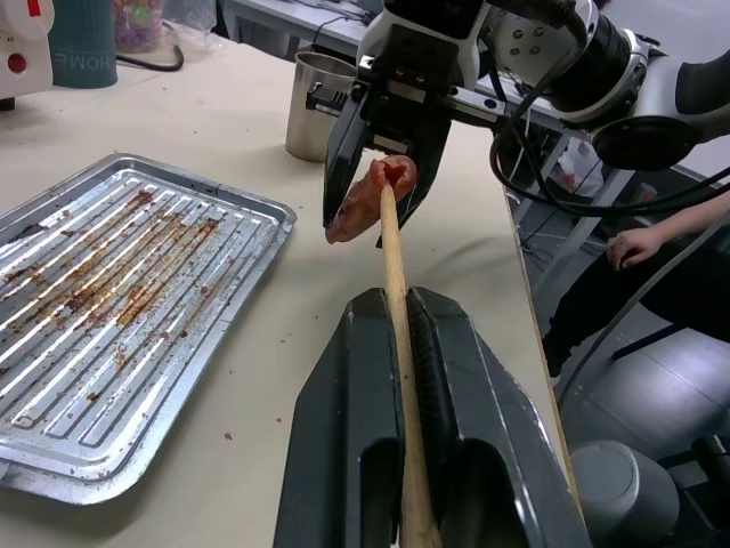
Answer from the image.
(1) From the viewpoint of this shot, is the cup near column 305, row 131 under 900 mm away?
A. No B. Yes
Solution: B. Yes
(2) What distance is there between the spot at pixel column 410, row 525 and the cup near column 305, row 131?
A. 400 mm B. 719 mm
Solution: A. 400 mm
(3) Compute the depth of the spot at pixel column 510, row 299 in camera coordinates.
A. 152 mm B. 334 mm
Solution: B. 334 mm
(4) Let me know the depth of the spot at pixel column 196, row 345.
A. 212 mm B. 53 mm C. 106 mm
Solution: A. 212 mm
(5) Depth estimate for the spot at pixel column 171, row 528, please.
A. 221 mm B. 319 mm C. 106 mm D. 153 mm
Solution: D. 153 mm
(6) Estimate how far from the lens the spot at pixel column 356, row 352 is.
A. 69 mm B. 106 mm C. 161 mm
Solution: A. 69 mm
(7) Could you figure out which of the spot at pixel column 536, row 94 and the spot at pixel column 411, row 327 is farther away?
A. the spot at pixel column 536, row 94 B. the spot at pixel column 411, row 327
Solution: A. the spot at pixel column 536, row 94
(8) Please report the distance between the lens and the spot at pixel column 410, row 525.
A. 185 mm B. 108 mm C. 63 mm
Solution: C. 63 mm
